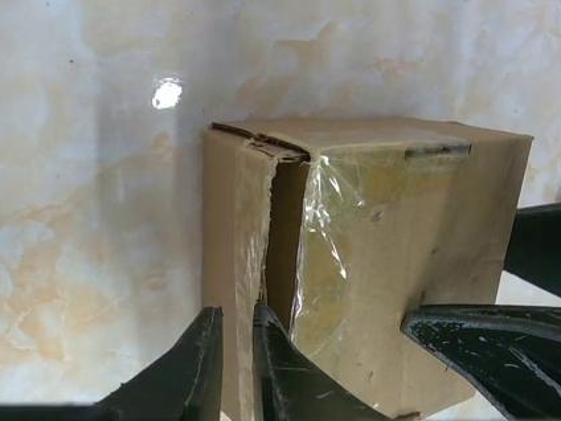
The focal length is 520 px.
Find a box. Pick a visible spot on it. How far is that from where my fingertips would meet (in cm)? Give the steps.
Where the fingertips would meet: at (235, 320), depth: about 14.9 cm
Box: at (347, 223), depth: about 15.4 cm
Forward = object depth - fingertip depth = 15.4 - 14.9 = 0.5 cm
Right of the fingertips: about 3.3 cm
Down from the fingertips: about -2.8 cm
Distance = sqrt(forward^2 + right^2 + down^2) = sqrt(0.5^2 + 3.3^2 + (-2.8)^2) = 4.4 cm
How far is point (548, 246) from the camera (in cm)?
20.2
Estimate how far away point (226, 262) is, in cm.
17.8
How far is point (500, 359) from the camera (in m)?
0.163
